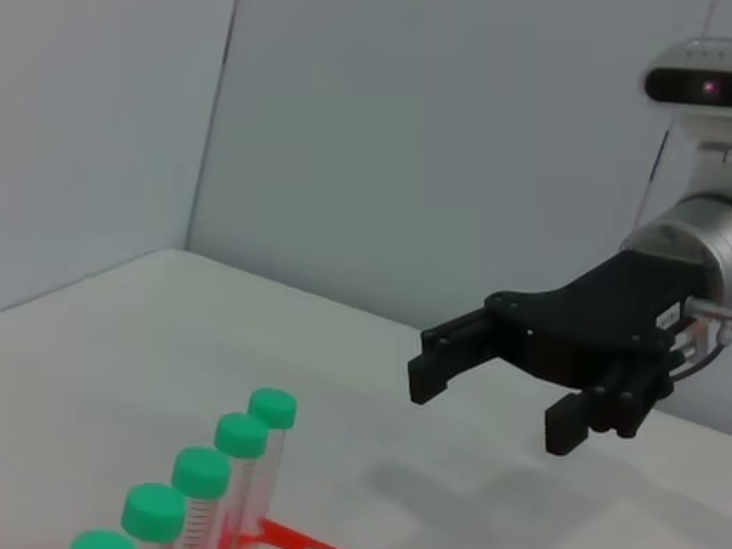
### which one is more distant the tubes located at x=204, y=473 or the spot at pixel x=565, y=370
the spot at pixel x=565, y=370

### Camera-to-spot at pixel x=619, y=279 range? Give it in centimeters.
51.7 centimeters

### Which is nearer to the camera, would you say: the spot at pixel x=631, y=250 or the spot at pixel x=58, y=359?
the spot at pixel x=631, y=250

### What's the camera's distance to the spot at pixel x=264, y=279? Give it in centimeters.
97.9 centimeters

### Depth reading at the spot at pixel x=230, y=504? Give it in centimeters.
41.5 centimeters

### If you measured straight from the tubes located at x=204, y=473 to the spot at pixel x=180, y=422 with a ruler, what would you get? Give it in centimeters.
29.2 centimeters

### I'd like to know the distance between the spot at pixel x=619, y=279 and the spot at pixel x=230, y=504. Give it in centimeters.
22.0 centimeters

